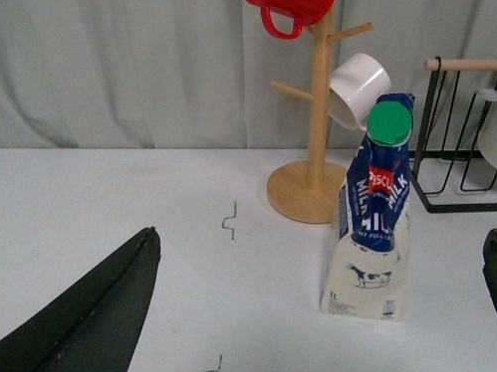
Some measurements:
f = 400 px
Give the depth of the cup at <361, 80> relative to the camera. Use m.

0.456 m

What's the z-distance of the green cap at <389, 124> from the camera? Use m.

0.275 m

Ignore everything else; how wide is the green cap at <389, 124>? Use m.

0.030 m

